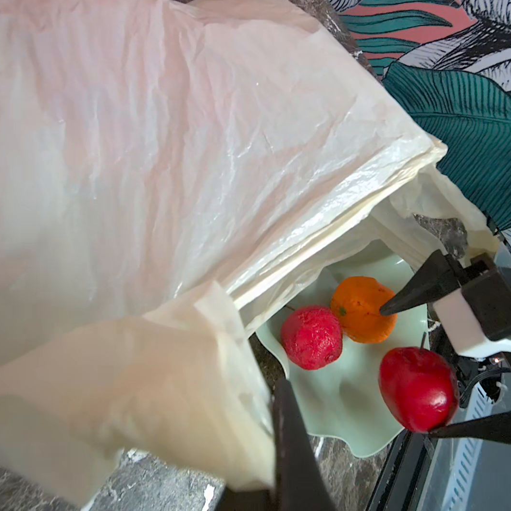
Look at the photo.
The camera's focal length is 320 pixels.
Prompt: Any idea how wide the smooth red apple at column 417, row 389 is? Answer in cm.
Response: 5.3 cm

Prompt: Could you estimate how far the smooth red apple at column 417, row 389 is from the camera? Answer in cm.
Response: 22.7 cm

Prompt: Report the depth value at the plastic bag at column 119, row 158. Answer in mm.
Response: 154 mm

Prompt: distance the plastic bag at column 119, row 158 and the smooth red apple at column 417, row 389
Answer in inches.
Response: 9.3 in

